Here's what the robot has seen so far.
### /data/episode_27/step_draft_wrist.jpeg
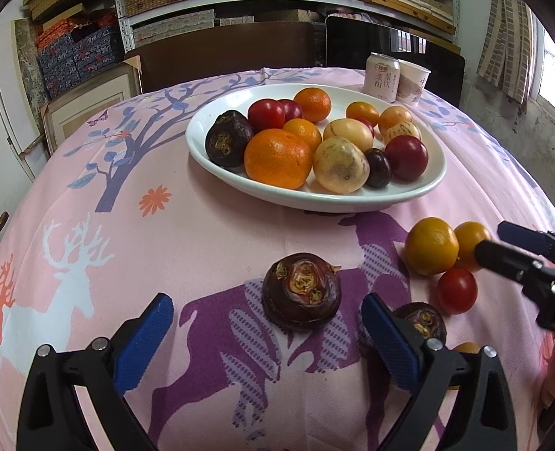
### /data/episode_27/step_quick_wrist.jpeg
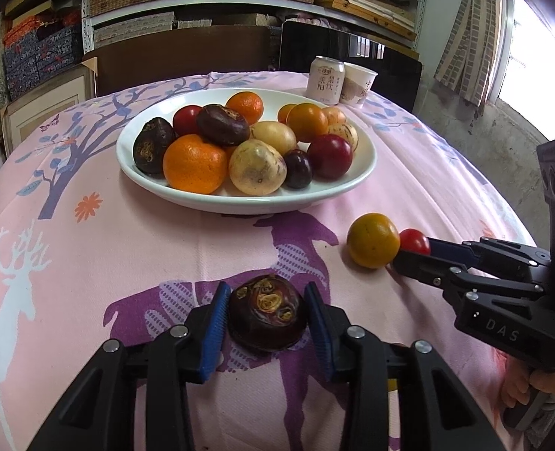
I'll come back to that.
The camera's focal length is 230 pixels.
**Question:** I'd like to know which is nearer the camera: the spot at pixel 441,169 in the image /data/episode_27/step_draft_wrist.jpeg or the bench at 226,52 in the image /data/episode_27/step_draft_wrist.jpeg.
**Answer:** the spot at pixel 441,169 in the image /data/episode_27/step_draft_wrist.jpeg

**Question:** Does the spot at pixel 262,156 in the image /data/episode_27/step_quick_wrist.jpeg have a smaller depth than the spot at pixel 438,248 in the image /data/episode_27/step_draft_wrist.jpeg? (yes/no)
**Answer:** no

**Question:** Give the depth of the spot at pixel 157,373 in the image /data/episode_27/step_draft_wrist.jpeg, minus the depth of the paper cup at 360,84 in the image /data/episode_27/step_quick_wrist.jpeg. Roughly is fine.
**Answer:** -10 in

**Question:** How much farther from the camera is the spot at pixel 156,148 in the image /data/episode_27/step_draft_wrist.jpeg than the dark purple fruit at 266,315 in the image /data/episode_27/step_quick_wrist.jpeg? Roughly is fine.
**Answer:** 5 in

